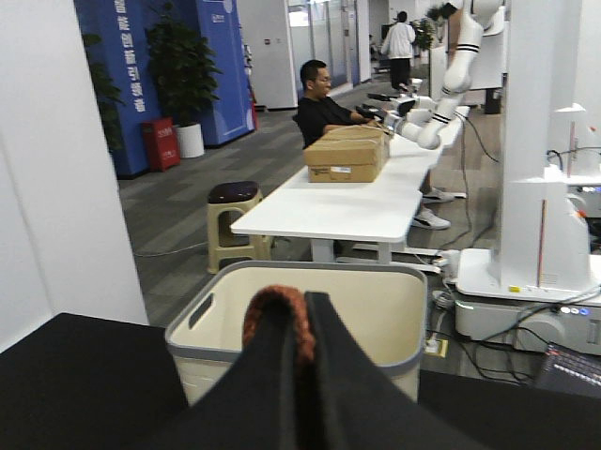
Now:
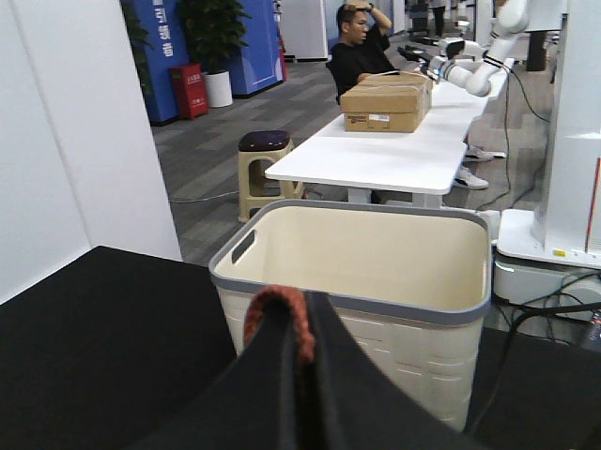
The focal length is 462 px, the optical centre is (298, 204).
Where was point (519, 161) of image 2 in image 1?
[479, 200]
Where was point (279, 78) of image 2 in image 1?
[250, 127]
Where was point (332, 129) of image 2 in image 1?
[297, 181]
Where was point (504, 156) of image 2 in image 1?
[465, 196]
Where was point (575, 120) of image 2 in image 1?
[519, 166]
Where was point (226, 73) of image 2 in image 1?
[198, 125]
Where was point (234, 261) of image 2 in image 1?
[190, 326]
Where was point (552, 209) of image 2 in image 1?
[505, 248]
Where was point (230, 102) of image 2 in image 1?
[202, 153]
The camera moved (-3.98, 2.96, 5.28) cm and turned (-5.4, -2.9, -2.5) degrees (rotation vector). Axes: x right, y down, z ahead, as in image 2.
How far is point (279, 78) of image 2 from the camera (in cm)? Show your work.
In image 1: (250, 127)
Lens distortion: small
With the camera's turn undone = (250, 127) rotated by (5.4, 2.9, 2.5) degrees = (277, 80)
Shift in x = 277 - 279 = -2 px, too small to triangulate
Depth ≈ 724.4 cm
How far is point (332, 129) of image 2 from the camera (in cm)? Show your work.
In image 1: (297, 181)
Lens distortion: small
With the camera's turn undone = (297, 181) rotated by (5.4, 2.9, 2.5) degrees = (322, 137)
Shift in x = 322 - 332 = -10 px
Pixels from centre = 322 - 298 = 24 px
Depth = (focal length × move right - pixels from centre × move ahead) / shift = (462 × (-3.98) - 24 × 5.28) / (-10) = (-1838.76 - 126.72) / (-10) = -1965.48 / (-10) = 196.5 cm
